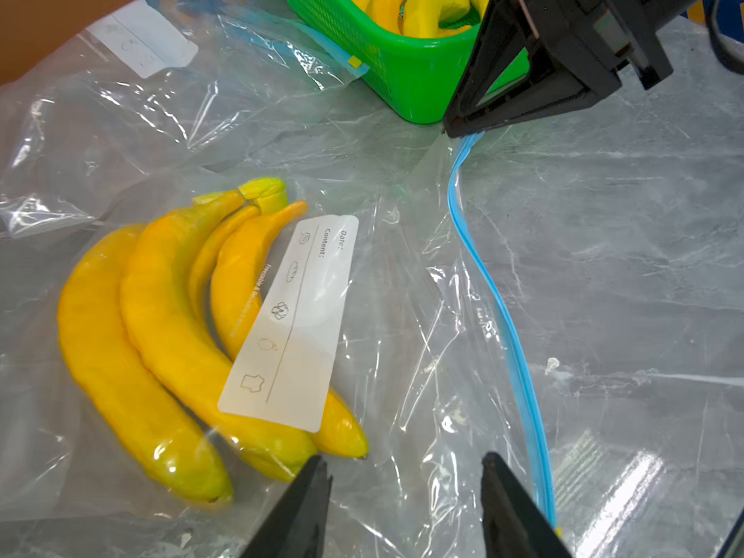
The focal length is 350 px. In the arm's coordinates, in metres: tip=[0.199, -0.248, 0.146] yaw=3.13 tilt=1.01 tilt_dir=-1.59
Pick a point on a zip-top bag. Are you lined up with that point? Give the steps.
Zip-top bag: pixel (291, 320)
Spot straight below the gripper: (405, 485)
Error right in the picture ≈ -0.069 m
Error up in the picture ≈ 0.080 m
Picture right, in the arm's axes = (cos(yaw), sin(yaw)) = (cos(3.13), sin(3.13)) = (-1.000, 0.012)
Picture up, in the arm's axes = (-sin(yaw), cos(yaw)) = (-0.012, -1.000)
Move = error right · picture right + error up · picture up = -0.069 · (-1.000, 0.012) + 0.080 · (-0.012, -1.000) = (0.068, -0.081) m
Goal = tip + move = (0.199, -0.248) + (0.068, -0.081) = (0.267, -0.329) m
Distance to move = √(0.068² + (-0.081)²) = 0.106 m
Lined up (within 0.02 m)? 0.106 ≥ 0.02, so no
